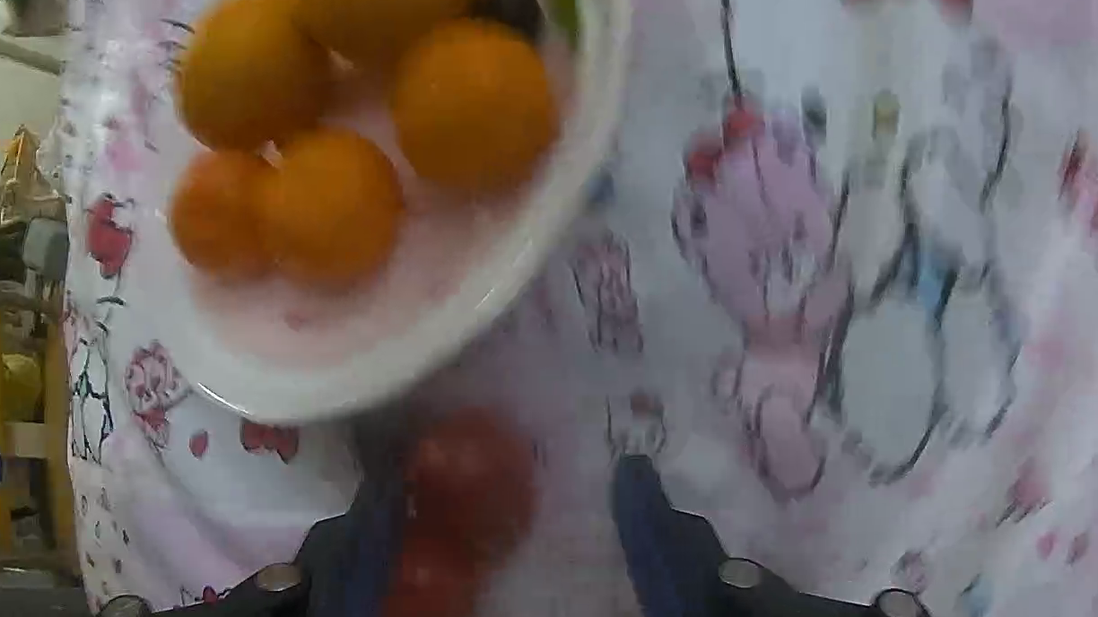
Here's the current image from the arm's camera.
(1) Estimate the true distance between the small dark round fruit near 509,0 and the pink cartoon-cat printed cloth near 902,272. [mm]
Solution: My estimate is 119 millimetres.
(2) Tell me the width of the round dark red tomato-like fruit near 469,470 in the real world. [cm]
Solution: Best guess: 3.3 centimetres.
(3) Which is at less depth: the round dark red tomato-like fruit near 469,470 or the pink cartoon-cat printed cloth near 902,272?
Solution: The pink cartoon-cat printed cloth is nearer.
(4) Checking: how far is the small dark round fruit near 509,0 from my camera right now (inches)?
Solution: About 5.2 inches.
